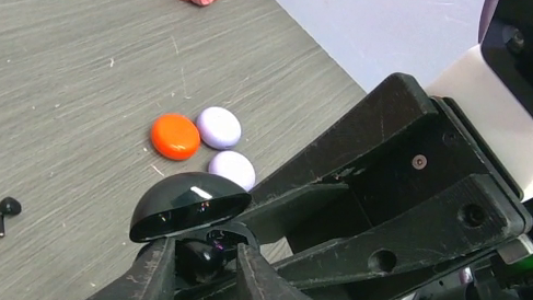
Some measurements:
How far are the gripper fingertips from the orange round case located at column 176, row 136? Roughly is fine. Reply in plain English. approx 11 in
